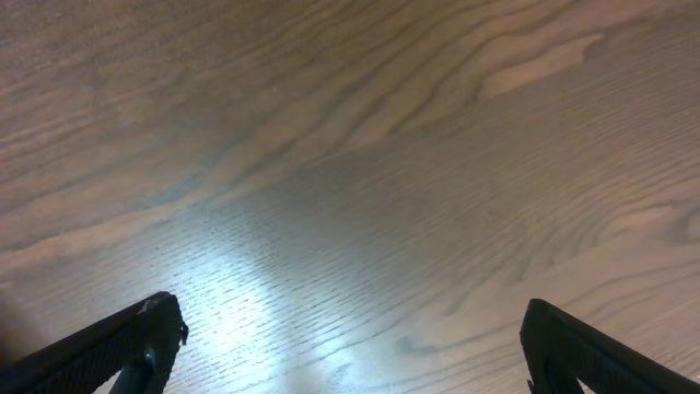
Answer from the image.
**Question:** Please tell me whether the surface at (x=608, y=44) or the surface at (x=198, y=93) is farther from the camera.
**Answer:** the surface at (x=608, y=44)

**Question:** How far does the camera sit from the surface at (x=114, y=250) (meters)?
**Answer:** 0.25 meters

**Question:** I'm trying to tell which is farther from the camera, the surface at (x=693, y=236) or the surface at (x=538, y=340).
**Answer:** the surface at (x=693, y=236)

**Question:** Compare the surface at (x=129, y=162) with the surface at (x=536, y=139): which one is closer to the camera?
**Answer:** the surface at (x=129, y=162)

